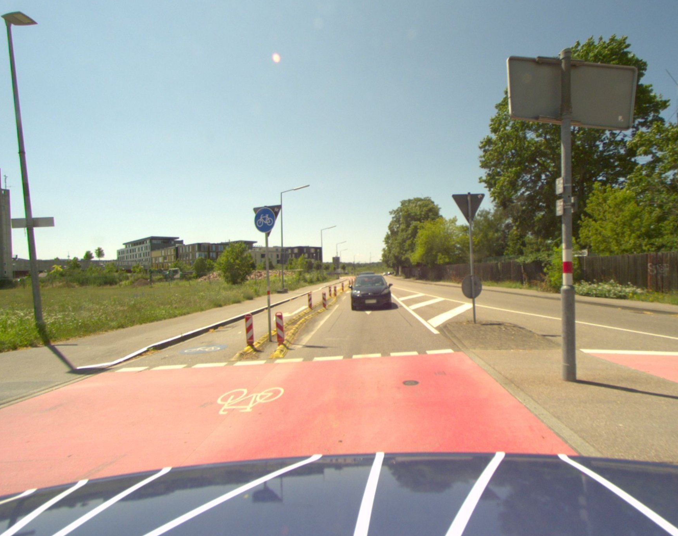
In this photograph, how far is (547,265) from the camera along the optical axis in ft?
69.6

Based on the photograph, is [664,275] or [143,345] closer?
[143,345]

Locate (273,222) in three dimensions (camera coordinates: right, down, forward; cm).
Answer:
(-140, -103, 836)

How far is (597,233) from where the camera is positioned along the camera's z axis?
696 inches

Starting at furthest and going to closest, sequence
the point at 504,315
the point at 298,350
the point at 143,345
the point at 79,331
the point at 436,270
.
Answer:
the point at 436,270 → the point at 504,315 → the point at 79,331 → the point at 143,345 → the point at 298,350

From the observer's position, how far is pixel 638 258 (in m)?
14.3

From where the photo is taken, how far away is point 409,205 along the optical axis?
61727 mm

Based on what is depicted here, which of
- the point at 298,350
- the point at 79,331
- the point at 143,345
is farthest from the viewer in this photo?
the point at 79,331

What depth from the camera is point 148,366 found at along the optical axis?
7680 mm

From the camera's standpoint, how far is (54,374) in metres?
7.27

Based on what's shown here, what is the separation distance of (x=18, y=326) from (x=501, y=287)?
2629 cm

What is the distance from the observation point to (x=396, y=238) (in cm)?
6181

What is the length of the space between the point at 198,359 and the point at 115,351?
2.41m

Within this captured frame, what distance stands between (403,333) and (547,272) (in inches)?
582

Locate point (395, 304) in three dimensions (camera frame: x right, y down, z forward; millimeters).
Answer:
(2916, 1773, 17127)

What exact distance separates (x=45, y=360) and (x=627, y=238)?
22.0 metres

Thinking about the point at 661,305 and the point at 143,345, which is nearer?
the point at 143,345

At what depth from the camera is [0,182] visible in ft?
257

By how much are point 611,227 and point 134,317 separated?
2091 cm

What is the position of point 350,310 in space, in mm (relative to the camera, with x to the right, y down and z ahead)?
(680, 1872, 15735)

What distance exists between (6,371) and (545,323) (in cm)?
1247

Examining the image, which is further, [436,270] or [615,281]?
[436,270]

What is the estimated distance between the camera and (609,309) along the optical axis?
42.1 ft
